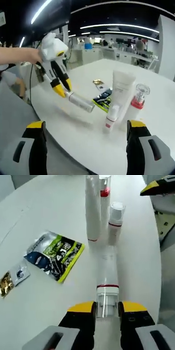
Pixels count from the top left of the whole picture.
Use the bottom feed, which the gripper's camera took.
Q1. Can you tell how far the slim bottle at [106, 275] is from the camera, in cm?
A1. Close to 13.9 centimeters.

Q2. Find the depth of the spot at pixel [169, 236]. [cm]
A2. 24.4 centimeters or so.

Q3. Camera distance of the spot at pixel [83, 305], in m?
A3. Its depth is about 0.103 meters.

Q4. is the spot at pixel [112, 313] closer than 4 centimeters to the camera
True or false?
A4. False

